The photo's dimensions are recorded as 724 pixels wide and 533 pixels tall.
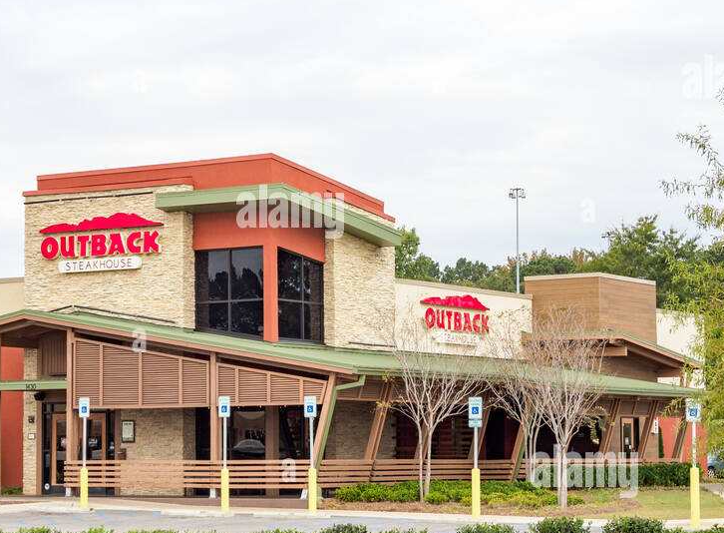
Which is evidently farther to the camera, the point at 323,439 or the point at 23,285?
the point at 23,285

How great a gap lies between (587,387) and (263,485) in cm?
901

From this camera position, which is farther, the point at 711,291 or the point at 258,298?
the point at 258,298

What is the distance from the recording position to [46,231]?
37885 millimetres

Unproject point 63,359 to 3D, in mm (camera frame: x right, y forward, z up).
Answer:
(-8637, 36147, -2700)

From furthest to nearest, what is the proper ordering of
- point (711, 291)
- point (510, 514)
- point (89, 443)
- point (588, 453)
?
point (588, 453), point (89, 443), point (510, 514), point (711, 291)

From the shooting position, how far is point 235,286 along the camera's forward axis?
36.6 metres

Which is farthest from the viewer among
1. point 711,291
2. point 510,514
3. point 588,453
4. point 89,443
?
point 588,453

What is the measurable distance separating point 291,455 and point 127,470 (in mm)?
4469

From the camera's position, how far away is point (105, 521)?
1059 inches

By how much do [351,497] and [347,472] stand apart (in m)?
1.82

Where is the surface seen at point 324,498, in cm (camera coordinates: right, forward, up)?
(-94, 3153, -578)

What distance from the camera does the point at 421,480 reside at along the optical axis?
30868 mm

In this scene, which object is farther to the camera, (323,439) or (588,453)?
(588,453)

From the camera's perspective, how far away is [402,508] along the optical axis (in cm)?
2929

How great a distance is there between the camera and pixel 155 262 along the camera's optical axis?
3678 cm

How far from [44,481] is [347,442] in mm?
8794

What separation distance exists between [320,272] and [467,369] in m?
7.12

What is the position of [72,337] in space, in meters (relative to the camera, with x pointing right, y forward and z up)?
(-7.78, 33.56, -1.92)

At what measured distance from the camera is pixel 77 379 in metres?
33.7

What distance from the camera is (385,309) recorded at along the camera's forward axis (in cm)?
4090

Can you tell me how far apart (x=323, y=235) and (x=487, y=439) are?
1035cm

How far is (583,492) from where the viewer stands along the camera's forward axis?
3541cm
